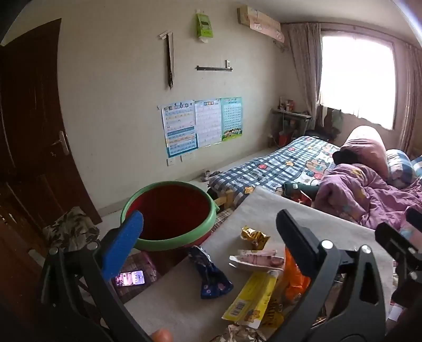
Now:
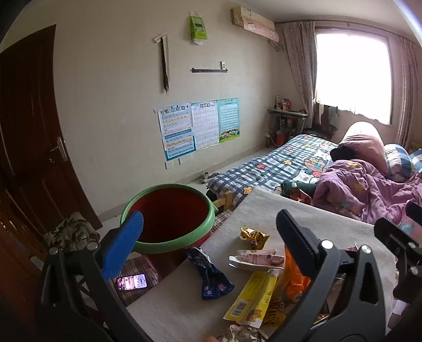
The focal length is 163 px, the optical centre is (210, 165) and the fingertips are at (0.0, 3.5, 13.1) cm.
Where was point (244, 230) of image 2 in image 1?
[245, 230]
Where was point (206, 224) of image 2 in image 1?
[207, 223]
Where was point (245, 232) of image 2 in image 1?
[246, 232]
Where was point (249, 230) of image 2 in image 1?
[250, 230]
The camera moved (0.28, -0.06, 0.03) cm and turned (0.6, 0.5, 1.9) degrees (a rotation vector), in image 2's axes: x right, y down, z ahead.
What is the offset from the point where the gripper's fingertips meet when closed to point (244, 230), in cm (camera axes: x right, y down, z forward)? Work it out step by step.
Same point in image 1: (245, 230)
Lens distortion: small
Corrected for the turn = (245, 230) rotated by (-0.6, -0.5, -1.9) degrees = (246, 231)
Disparity in x = 246 - 244 = 2 px, too small to triangulate
Depth by eye ≈ 32.1 cm
Right of the camera ≈ 7.2 cm
Down from the camera ≈ 13.9 cm
Offset = (right, down, depth) - fingertips = (7.2, 13.9, 32.1) - (0.0, 3.5, 13.1) = (7.2, 10.4, 19.0) cm
Between the fingers? no
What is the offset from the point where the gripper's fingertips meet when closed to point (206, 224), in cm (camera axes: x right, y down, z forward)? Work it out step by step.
Same point in image 1: (207, 223)
Lens distortion: small
Corrected for the turn = (207, 223) rotated by (-0.6, -0.5, -1.9) degrees = (208, 225)
Disparity in x = 208 - 206 = 2 px, too small to triangulate
Depth by eye ≈ 32.0 cm
Right of the camera ≈ -0.8 cm
Down from the camera ≈ 12.3 cm
Offset = (right, down, depth) - fingertips = (-0.8, 12.3, 32.0) - (0.0, 3.5, 13.1) = (-0.8, 8.8, 18.9) cm
Between the fingers? no
